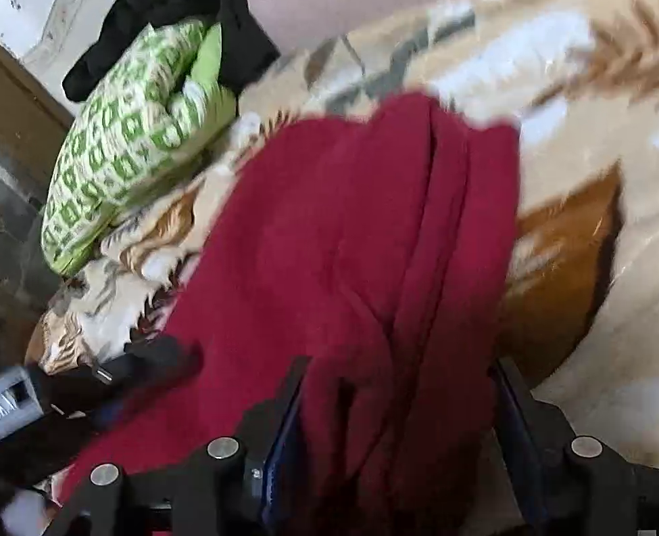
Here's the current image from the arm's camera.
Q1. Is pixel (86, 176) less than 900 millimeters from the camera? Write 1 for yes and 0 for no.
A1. 1

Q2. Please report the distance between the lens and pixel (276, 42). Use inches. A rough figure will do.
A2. about 17 inches

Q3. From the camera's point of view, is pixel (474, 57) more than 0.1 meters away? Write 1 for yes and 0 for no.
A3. 1

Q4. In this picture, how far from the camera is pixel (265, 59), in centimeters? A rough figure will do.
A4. about 45 centimeters

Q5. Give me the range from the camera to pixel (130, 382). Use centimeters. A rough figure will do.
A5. about 21 centimeters

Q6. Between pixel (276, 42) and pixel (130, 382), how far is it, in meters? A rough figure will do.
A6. about 0.39 meters

